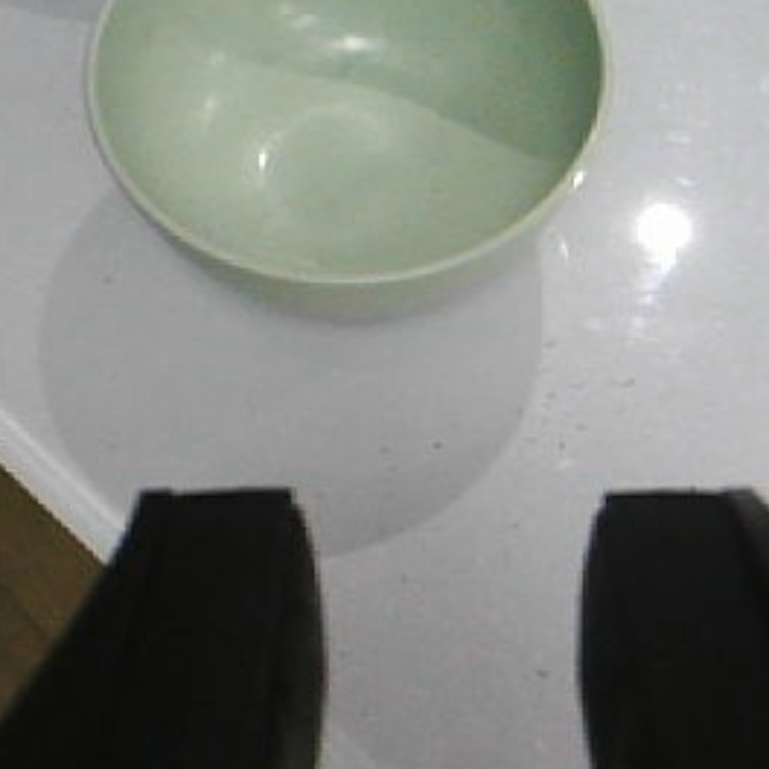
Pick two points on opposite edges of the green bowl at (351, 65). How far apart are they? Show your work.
Actual size ≈ 12.7 cm
Edge pixels: (97, 30), (591, 129)
Size in pixels = sqrt((591 - 97)^2 + (129 - 30)^2) = 504 px
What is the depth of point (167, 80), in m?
0.388
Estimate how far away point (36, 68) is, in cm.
43.5
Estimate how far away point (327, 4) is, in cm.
41.5
